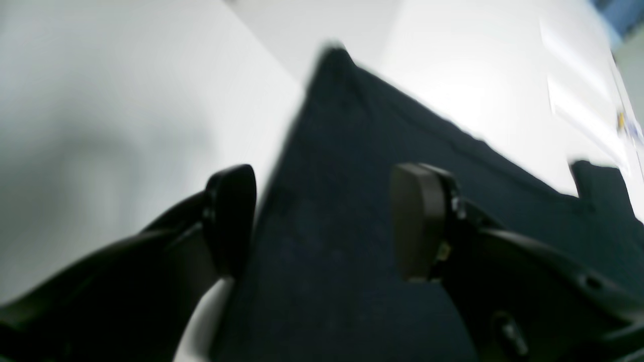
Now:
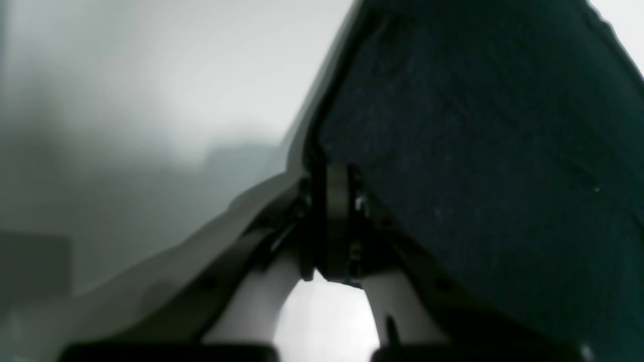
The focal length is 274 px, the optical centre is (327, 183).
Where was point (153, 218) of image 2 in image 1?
out of view
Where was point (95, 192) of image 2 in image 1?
out of view
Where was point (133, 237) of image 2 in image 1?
out of view
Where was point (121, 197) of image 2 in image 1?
out of view
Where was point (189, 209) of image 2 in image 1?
out of view
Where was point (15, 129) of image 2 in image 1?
out of view
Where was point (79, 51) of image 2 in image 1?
out of view
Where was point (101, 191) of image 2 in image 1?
out of view
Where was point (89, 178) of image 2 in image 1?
out of view
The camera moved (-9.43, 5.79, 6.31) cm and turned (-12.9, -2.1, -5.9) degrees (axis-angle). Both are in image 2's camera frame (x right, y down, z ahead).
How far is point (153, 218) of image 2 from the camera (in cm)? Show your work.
In image 1: out of view, so can't triangulate
Depth: about 10.3 cm
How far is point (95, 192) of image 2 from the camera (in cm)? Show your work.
In image 1: out of view, so can't triangulate
Depth: about 9.9 cm
